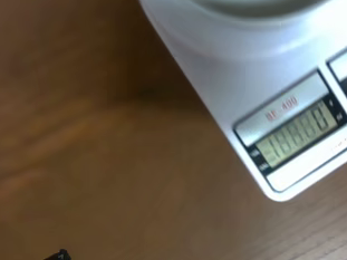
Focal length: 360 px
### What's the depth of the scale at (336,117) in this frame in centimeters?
22.1 cm

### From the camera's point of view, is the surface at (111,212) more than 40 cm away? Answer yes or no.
no

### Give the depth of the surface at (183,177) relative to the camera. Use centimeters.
26.0 cm

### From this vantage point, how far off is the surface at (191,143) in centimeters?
26.0 cm

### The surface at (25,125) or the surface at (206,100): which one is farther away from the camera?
the surface at (25,125)

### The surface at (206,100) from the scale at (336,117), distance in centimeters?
8.5 cm

